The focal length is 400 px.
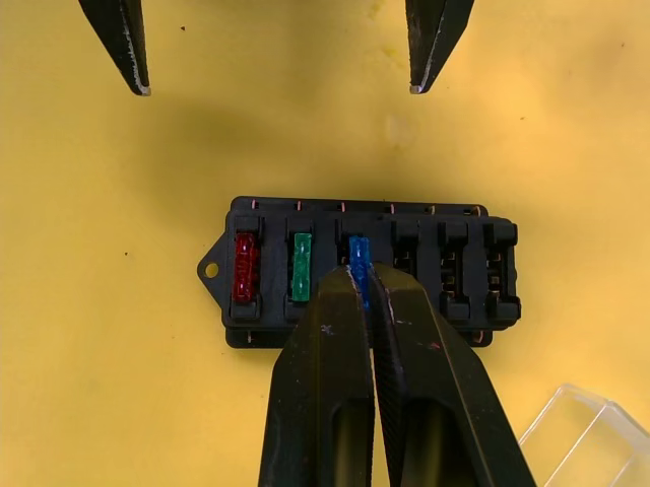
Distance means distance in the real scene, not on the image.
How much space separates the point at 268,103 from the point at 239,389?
10.4 centimetres

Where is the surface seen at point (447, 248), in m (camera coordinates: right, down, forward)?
(0.039, 0.003, 0.127)

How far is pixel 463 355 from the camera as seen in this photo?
0.215ft

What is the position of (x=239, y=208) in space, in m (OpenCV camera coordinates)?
(-0.030, -0.011, 0.134)

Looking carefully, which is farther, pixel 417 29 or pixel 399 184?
pixel 399 184

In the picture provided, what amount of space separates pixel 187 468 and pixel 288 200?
3.70 inches

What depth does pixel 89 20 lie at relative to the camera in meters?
0.087

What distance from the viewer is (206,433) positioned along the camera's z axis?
13.0 centimetres

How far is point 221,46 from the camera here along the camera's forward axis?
150 mm

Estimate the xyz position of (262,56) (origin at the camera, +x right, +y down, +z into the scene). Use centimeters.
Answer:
(-2.5, -7.2, 15.2)

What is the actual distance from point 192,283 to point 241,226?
32 millimetres

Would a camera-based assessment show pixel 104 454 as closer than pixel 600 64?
Yes

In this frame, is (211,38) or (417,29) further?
(211,38)

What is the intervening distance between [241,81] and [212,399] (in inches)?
4.55

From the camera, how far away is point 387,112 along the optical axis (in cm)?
15.6

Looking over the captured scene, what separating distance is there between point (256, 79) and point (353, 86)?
0.125 feet

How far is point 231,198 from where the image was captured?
0.143m

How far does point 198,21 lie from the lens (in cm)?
15.0

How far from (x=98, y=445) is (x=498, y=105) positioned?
0.194m

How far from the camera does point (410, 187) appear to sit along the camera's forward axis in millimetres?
151

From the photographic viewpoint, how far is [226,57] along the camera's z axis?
0.150 metres
